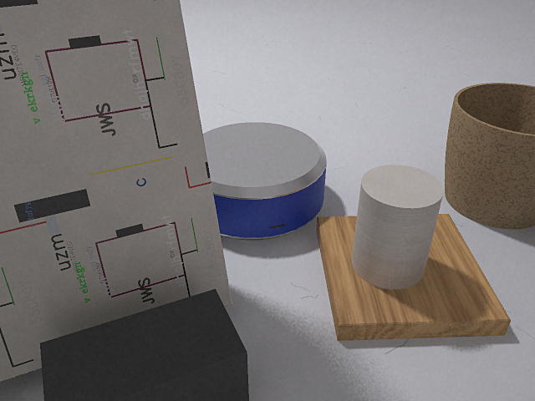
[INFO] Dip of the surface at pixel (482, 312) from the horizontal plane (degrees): 0
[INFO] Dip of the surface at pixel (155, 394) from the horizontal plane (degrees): 90
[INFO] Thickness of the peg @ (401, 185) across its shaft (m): 0.035
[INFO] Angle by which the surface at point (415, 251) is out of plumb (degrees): 0
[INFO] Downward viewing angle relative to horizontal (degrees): 35
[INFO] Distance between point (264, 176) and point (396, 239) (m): 0.081
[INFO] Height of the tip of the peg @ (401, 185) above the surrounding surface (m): 0.046
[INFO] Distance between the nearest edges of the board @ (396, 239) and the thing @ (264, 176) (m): 0.004
